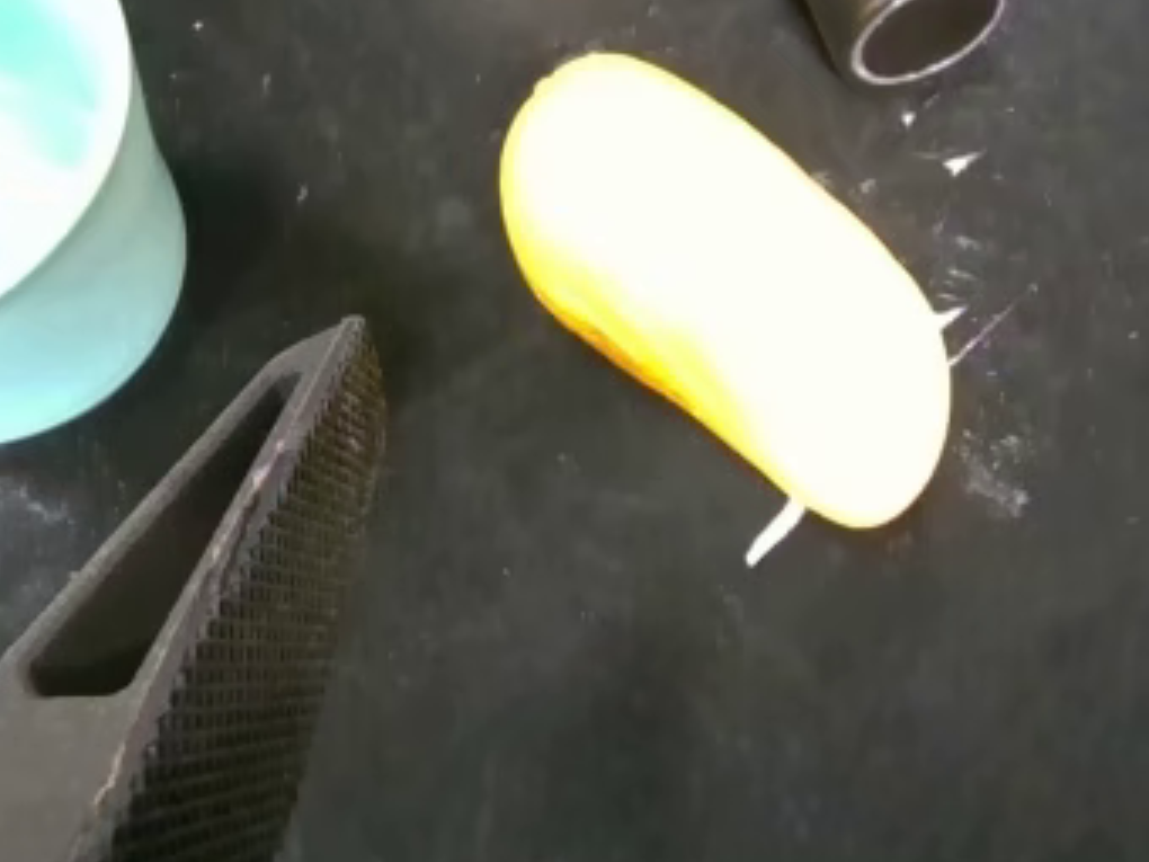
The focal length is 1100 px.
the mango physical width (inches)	2.2
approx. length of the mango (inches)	4.6
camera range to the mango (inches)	8.7
